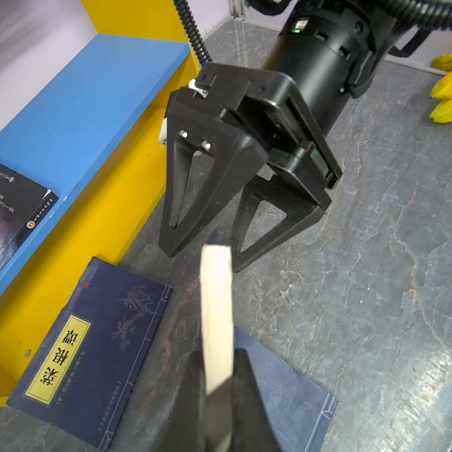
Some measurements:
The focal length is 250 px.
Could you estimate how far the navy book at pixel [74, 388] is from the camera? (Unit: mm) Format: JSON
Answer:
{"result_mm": 311}
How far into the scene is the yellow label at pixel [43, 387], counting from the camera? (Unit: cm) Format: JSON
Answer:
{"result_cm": 30.8}
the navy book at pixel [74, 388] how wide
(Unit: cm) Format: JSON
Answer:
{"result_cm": 12.9}
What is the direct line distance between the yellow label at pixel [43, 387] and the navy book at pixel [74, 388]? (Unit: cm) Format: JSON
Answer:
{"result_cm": 3.6}
